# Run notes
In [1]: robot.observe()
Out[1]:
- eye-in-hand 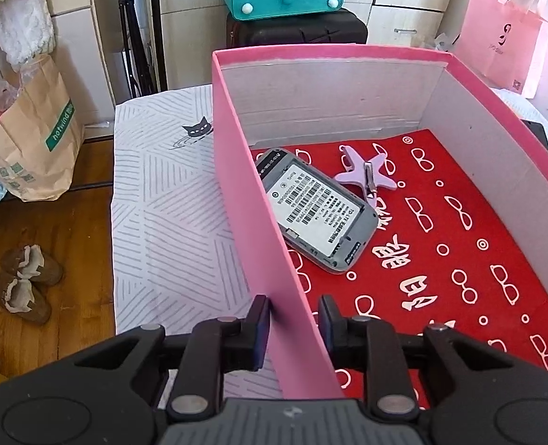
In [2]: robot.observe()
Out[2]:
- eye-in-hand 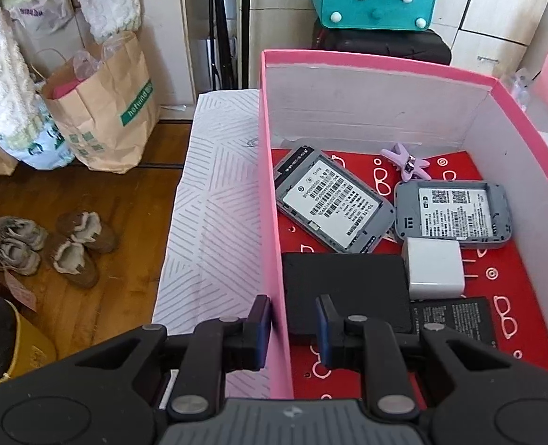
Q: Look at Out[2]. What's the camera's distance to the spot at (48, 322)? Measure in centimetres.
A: ~84.6cm.
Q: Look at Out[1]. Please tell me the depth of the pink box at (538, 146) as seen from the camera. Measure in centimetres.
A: ~20.1cm.
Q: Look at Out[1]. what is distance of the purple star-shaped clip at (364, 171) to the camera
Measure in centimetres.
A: ~27.3cm.
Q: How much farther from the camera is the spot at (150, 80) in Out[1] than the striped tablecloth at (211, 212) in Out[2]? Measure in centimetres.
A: 84.7cm.
